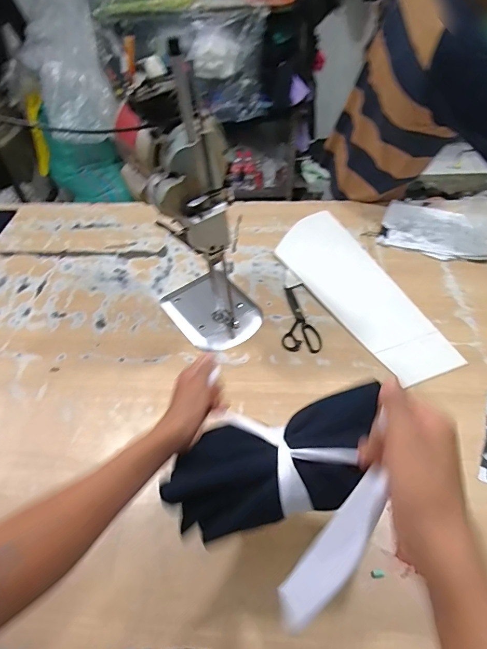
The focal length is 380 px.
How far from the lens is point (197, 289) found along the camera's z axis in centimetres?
101.6

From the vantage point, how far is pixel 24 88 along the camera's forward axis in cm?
199.3

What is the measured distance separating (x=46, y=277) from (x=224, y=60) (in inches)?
51.31

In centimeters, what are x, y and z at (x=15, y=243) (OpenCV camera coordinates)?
(-71.1, -25.3, 118.1)

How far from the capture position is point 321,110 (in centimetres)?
209.3

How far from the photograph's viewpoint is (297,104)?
180.2cm

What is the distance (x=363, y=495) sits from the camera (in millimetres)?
367

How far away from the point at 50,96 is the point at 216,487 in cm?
206.0

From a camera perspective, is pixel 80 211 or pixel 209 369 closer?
pixel 209 369

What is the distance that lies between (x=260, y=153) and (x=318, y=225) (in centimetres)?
120.8

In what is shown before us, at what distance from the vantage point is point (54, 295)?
1.05 m

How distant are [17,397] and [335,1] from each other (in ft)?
6.32

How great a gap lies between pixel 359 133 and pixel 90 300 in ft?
2.97

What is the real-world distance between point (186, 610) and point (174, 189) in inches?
25.99

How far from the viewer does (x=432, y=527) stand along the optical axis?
25.1 centimetres

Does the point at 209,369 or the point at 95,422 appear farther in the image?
the point at 95,422

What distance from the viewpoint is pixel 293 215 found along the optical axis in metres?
1.20

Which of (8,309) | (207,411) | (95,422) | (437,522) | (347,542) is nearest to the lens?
(437,522)

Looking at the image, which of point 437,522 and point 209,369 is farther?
point 209,369

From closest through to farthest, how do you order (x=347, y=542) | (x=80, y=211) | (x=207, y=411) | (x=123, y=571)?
1. (x=347, y=542)
2. (x=207, y=411)
3. (x=123, y=571)
4. (x=80, y=211)

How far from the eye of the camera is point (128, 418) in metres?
0.82

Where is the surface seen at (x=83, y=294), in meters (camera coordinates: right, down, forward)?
(-0.442, -0.082, 1.045)

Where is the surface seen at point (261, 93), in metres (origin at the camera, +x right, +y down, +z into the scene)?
(0.086, -1.083, 1.775)
